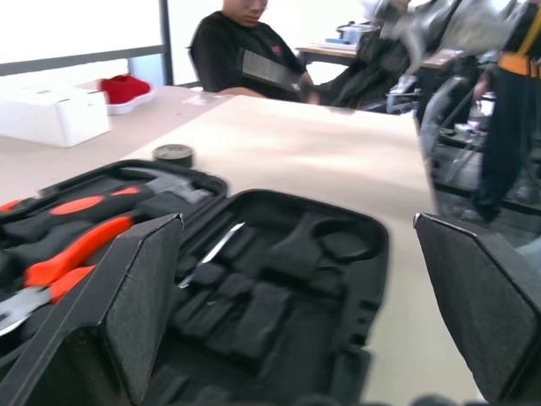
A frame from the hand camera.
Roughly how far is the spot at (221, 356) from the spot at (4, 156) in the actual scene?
Best guess: 16.7 inches.
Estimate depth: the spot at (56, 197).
Maybe 11.6 inches.
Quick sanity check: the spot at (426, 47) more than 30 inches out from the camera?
nope
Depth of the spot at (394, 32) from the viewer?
Looks like 14.8 inches.
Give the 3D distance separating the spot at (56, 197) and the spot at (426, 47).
About 16.1 inches, straight-line.
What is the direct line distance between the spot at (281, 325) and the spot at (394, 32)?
Looks like 13.2 inches.
